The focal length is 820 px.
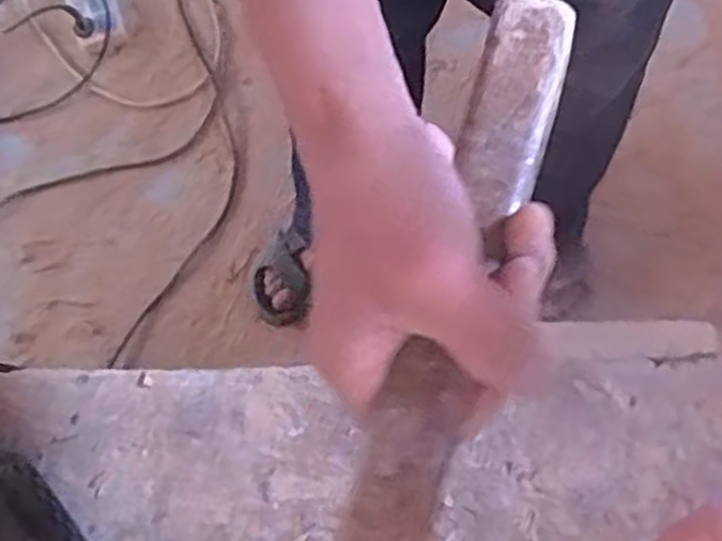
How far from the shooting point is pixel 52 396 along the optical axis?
0.50 m

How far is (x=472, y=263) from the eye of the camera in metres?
0.28

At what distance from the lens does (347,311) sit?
0.29 metres

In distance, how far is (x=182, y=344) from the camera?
120.9 cm

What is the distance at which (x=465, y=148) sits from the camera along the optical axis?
1.083 feet

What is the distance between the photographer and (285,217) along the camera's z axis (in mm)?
1279

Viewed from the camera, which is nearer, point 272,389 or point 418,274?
point 418,274

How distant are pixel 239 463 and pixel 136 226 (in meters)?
0.84

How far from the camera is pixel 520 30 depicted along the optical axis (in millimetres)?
346

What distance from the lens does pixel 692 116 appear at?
53.56 inches

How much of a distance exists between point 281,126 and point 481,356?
43.25 inches

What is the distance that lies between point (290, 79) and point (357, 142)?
4.1 cm

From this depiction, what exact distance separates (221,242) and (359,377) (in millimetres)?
999

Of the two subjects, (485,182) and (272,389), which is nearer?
(485,182)

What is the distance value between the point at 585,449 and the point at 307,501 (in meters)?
0.17

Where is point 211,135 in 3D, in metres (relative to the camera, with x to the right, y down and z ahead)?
(-0.240, -0.216, 1.318)

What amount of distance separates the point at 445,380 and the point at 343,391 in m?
0.04

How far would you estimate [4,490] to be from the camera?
17.03 inches

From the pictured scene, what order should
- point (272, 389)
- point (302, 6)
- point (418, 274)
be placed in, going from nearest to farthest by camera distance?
1. point (418, 274)
2. point (302, 6)
3. point (272, 389)

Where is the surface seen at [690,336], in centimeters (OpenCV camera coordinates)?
(20.8, 4.2, 52.5)

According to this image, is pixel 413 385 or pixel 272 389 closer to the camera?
pixel 413 385

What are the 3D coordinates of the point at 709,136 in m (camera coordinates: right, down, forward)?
(0.559, -0.215, 1.337)

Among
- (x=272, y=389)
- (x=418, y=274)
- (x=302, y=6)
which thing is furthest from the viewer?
(x=272, y=389)
